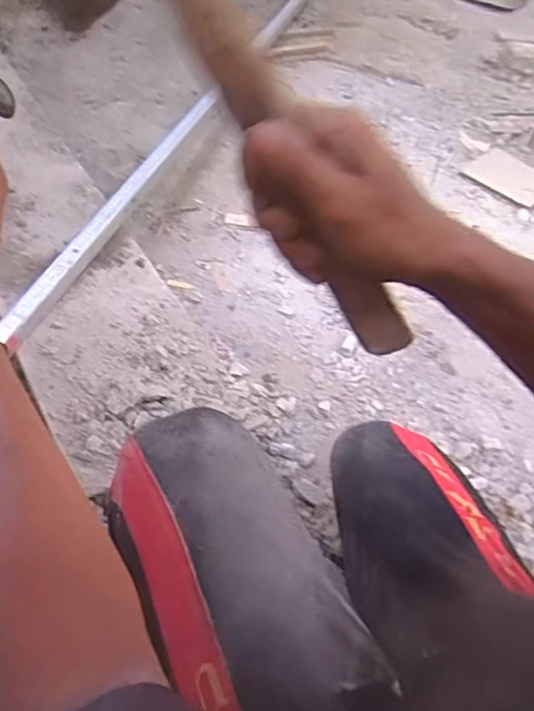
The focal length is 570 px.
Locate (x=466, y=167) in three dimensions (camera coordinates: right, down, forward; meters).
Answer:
(0.459, -0.452, 1.417)

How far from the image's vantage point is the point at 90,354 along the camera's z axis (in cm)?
84.1

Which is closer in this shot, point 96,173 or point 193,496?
point 193,496

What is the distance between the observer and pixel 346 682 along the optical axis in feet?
1.392

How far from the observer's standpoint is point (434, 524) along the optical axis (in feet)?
2.128

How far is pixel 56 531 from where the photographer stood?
0.288m

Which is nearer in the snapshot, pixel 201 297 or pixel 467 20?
pixel 201 297

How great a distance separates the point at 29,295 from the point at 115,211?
0.255 m

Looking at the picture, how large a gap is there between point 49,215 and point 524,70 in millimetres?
1391

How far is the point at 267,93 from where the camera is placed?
0.279 metres

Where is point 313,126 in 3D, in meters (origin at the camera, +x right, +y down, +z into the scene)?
(0.023, -0.118, 0.293)

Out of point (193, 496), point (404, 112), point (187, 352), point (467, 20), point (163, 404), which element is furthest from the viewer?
point (467, 20)

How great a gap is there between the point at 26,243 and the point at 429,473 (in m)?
0.735

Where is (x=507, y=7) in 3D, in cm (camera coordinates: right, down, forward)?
(78.1, -115.9, 196.6)

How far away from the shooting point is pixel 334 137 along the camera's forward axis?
0.971ft

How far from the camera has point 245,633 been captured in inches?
15.48

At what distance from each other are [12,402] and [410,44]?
1784 mm

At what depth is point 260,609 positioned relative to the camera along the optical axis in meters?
0.402

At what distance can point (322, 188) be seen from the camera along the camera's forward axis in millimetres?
292

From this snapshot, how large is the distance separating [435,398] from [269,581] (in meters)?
0.686

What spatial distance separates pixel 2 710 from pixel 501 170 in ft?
4.761

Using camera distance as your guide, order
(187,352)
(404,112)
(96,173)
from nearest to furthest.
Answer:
(187,352) < (96,173) < (404,112)

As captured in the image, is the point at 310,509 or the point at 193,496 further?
the point at 310,509
